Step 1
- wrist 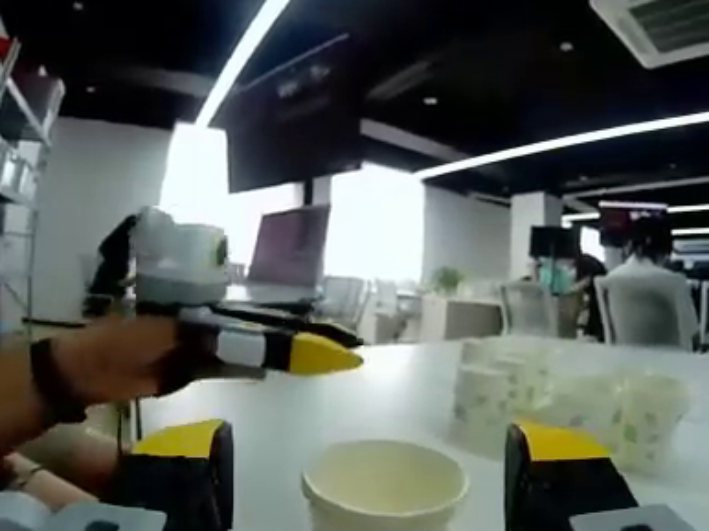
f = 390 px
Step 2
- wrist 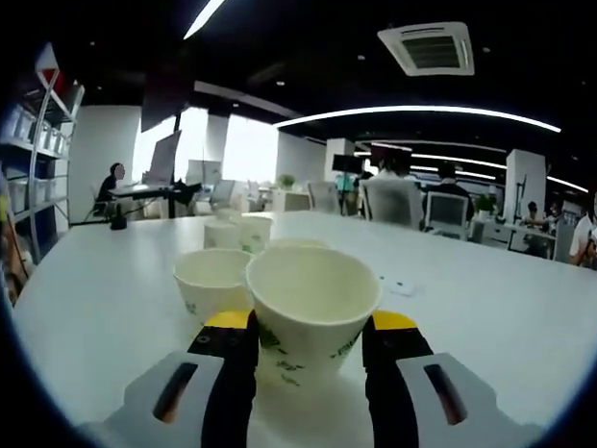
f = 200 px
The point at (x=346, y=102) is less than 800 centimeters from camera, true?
Yes.
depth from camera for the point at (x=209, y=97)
373 centimeters.
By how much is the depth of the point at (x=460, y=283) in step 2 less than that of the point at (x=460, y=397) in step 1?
13 centimeters.
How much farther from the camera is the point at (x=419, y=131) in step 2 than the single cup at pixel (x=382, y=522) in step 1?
402 centimeters.
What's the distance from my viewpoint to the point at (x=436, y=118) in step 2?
322 centimeters.
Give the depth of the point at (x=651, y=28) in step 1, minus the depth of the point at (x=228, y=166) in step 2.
-328 centimeters.
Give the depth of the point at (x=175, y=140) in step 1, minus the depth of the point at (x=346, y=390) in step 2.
445 centimeters.
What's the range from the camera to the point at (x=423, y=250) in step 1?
541 centimeters.
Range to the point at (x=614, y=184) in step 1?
460 centimeters.
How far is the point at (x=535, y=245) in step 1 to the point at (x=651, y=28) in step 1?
260 centimeters.
